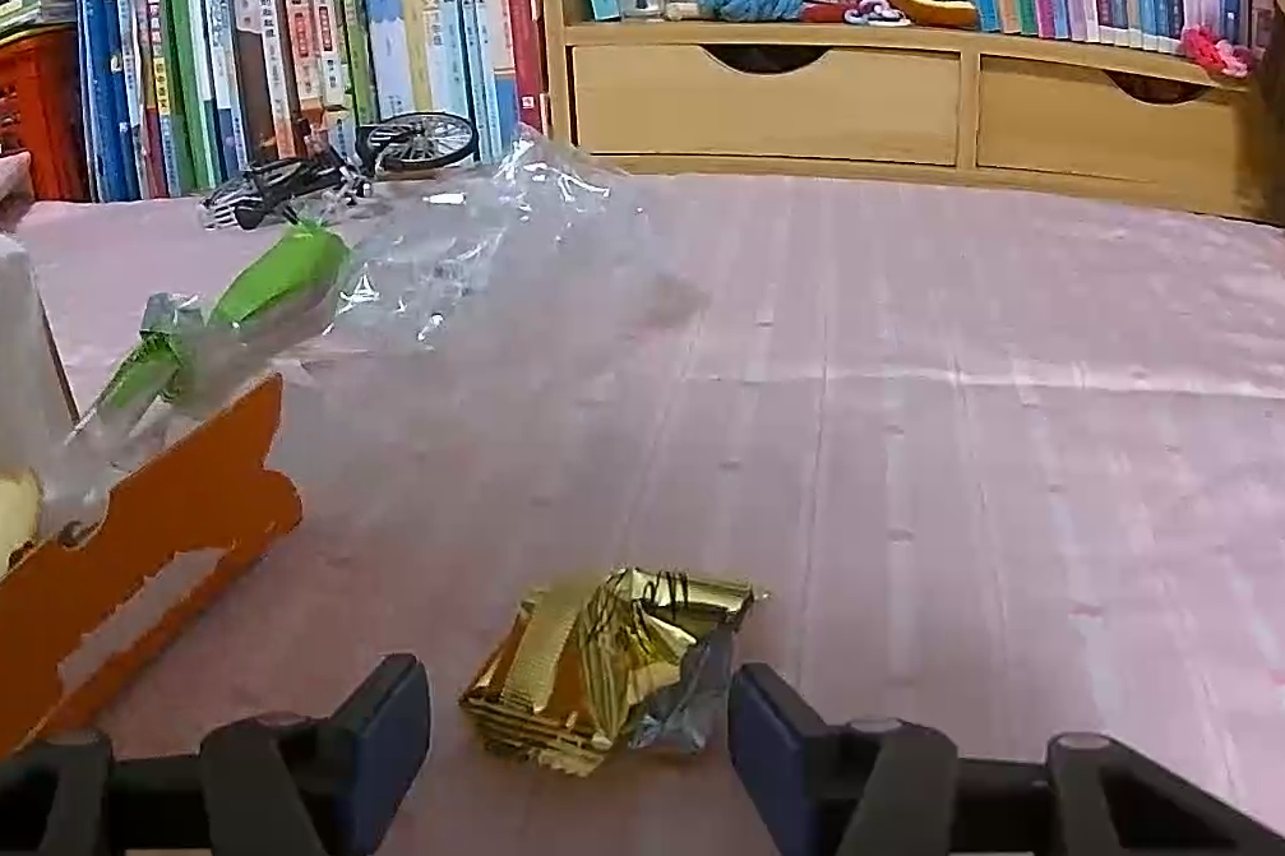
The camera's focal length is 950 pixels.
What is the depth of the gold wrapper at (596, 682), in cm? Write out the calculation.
Physical span ≈ 3.9 cm
Endpoints: (565, 774), (636, 567)
Apparent span = √((636 - 565)² + (774 - 567)²) = 219 px
Distance = focal length × physical span / apparent span = 950 × 3.9 / 219 = 16.9 cm
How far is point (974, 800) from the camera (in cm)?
8.1
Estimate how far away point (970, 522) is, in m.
0.219
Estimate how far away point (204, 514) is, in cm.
19.3
